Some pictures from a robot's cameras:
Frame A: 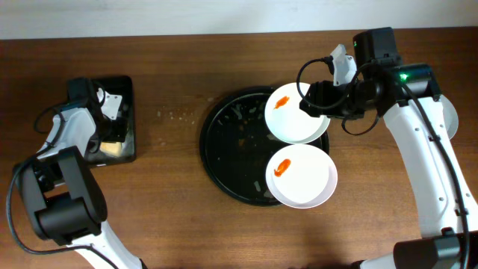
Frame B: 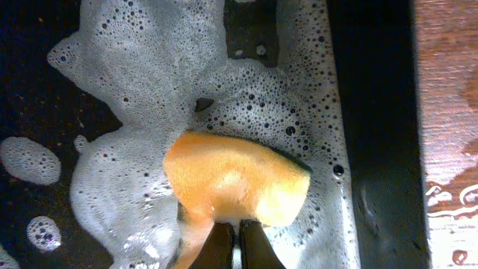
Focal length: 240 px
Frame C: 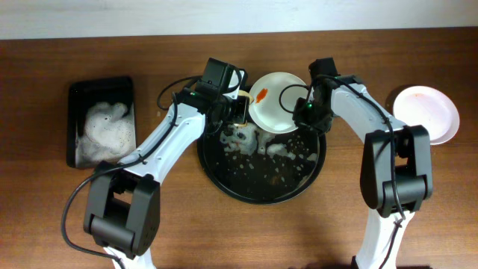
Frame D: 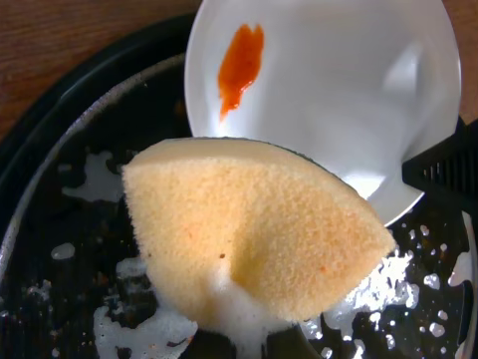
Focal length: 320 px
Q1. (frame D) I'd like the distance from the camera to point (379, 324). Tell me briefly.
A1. Point (379, 324) sits 7.8 centimeters from the camera.

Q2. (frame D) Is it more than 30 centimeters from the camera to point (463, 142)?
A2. No

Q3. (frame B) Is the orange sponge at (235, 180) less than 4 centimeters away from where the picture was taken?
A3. No

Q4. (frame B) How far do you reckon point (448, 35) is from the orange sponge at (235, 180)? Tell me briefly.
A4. A straight line from point (448, 35) to the orange sponge at (235, 180) would be 9.9 centimeters long.

